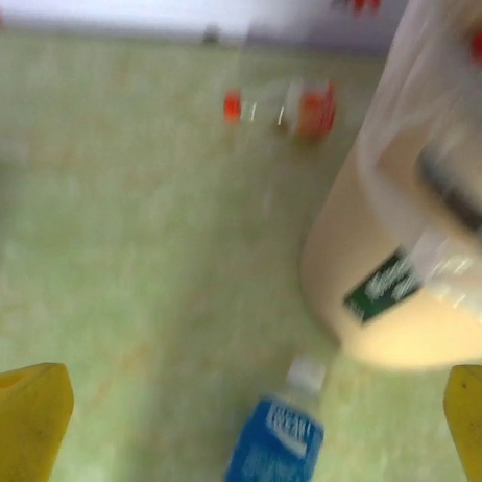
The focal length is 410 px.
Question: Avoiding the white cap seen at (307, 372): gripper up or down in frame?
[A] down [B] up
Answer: B

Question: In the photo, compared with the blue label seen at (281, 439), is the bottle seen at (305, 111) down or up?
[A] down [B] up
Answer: B

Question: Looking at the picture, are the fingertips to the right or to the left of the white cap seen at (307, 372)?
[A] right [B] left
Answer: B

